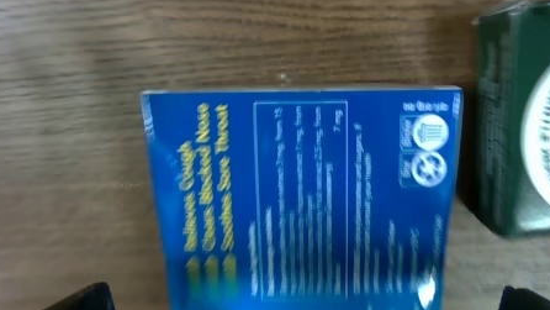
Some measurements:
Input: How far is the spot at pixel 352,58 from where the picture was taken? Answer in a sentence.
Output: From the viewpoint of this photo, the spot at pixel 352,58 is 12.6 centimeters away.
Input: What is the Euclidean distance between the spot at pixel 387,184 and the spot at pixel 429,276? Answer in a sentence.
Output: The segment joining the spot at pixel 387,184 and the spot at pixel 429,276 has a length of 2.8 centimeters.
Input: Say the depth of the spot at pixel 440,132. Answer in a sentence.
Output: Along the camera's viewing axis, the spot at pixel 440,132 is 9.3 centimeters out.
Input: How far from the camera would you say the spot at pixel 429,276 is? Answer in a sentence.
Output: The spot at pixel 429,276 lies at roughly 10.0 centimeters from the camera.
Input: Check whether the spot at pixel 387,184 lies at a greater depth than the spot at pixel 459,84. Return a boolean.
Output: False
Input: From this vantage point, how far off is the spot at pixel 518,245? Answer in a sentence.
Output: The scene depth at the spot at pixel 518,245 is 13.2 centimeters.
